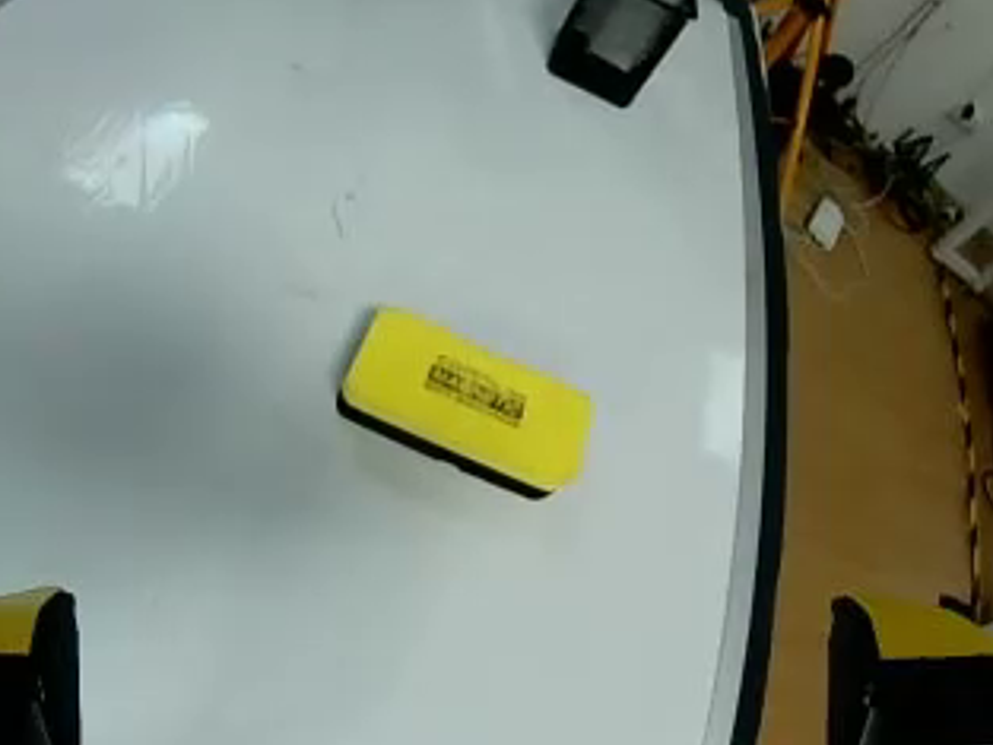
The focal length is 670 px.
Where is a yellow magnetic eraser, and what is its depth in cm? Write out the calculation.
Location: (426, 388)
Opposite edges: (355, 354), (583, 459)
Size in the image = sqrt((583 - 355)^2 + (459 - 354)^2) = 251 px
Real size: about 11.1 cm
Depth = focal length * real size / size in the image = 670 * 11.1 / 251 = 29.6 cm
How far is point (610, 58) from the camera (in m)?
0.465
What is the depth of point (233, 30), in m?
0.404
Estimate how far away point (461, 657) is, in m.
0.254
